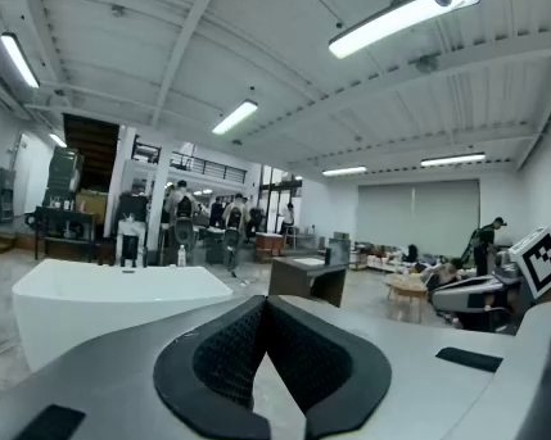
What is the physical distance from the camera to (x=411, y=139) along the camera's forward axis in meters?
3.128

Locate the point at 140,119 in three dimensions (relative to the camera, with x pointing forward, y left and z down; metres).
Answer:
(3.040, 2.661, -1.962)

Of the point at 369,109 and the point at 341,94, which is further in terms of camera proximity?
the point at 369,109

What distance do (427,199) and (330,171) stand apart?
285.1 centimetres

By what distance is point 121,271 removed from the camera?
1353 millimetres

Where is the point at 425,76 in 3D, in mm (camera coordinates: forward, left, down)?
(1368, -1516, -1368)

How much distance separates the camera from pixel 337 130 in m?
3.310

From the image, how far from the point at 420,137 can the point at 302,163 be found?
9.786 feet

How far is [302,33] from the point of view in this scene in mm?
1372

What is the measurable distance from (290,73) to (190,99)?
165.2cm

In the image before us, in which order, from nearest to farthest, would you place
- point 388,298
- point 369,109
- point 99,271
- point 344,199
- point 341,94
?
point 99,271, point 341,94, point 369,109, point 388,298, point 344,199

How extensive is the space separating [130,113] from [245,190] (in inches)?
164.46

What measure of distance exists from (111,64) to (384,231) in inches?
279.17

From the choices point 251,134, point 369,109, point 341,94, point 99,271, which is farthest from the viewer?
point 251,134

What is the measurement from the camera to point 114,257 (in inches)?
117.70

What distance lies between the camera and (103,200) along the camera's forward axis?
9.536ft

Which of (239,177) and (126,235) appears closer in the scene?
(126,235)

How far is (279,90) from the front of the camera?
2.319 m

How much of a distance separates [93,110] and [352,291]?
19.959 feet

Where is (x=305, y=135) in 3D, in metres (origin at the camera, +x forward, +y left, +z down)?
(3.671, -0.610, -1.689)

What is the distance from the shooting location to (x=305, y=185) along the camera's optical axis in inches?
268.18

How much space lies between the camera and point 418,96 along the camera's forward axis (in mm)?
1977

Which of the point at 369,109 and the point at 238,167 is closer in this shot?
the point at 369,109
